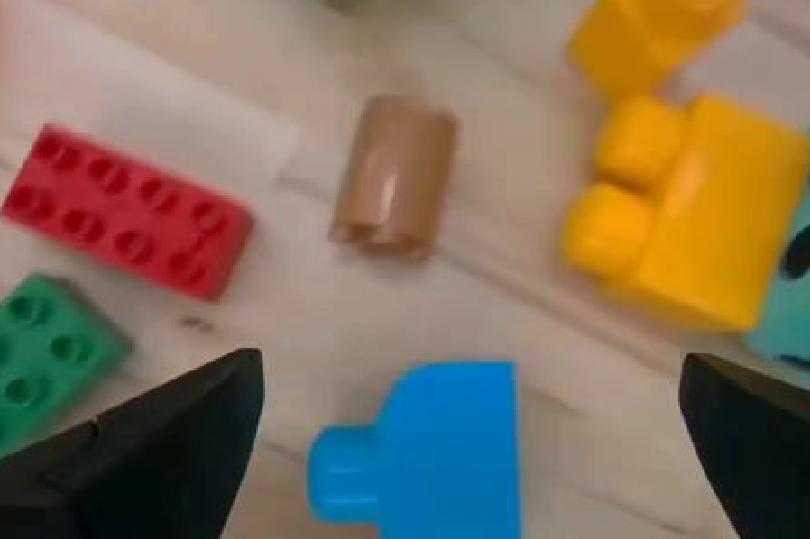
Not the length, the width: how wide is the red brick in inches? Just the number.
1.2
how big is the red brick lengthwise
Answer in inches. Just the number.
2.6
